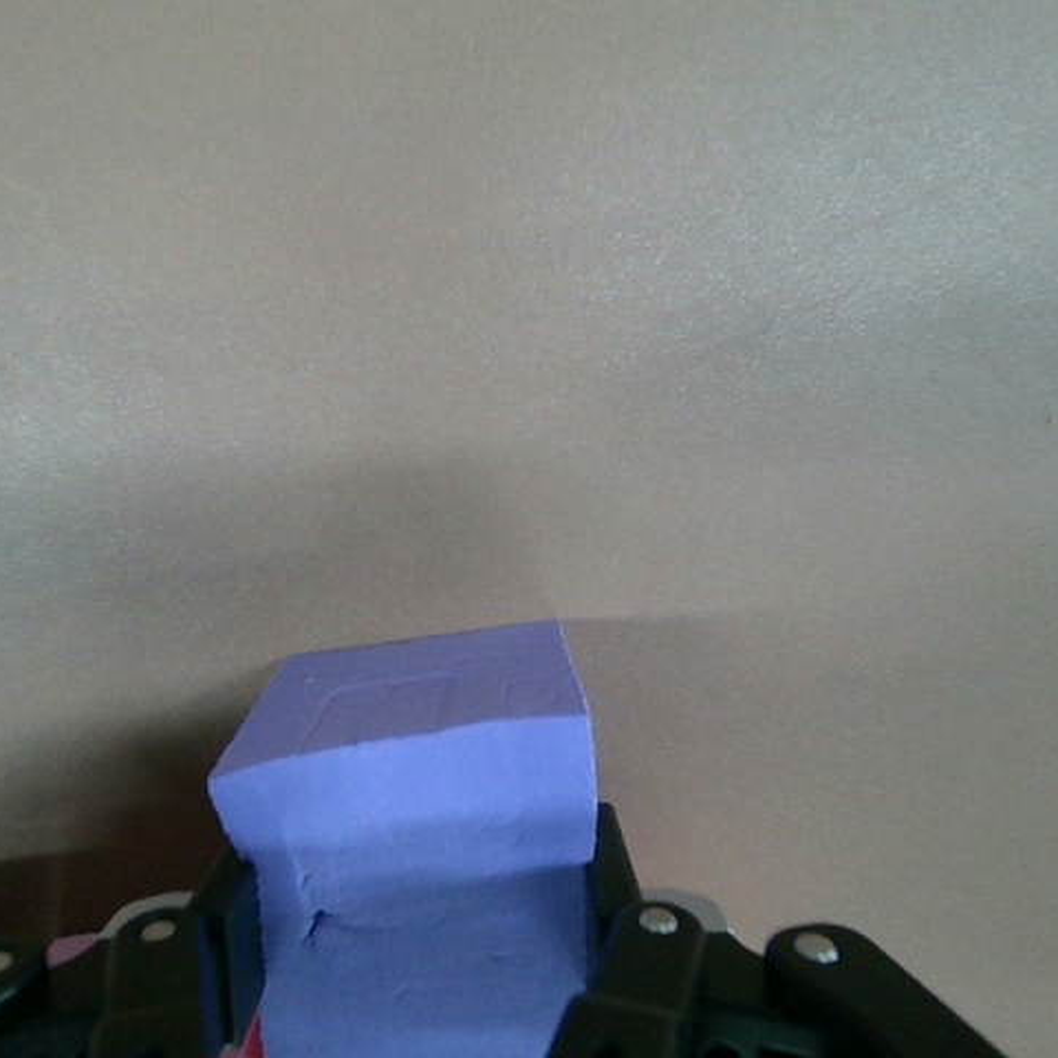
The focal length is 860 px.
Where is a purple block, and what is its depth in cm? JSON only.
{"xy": [404, 787], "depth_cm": 12.9}
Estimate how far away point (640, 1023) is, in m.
0.087
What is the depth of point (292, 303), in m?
0.176
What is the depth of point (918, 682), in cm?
18.6
